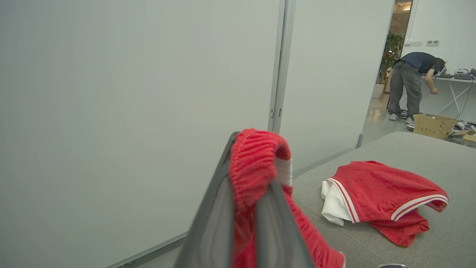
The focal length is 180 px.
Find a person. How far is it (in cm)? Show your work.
Pixel: (411, 86)
Opposite edges: (410, 118), (420, 52)
Span in pixels = √((420 - 410)² + (118 - 52)²) = 67 px
True span ≈ 83.0 cm
Distance = focal length · true span / span in pixels = 180 · 83.0 / 67 = 223.0 cm
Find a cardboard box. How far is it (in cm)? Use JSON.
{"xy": [433, 124], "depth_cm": 164.7}
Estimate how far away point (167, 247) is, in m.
0.661
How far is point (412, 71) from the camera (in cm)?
215.7
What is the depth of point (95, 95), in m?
0.387
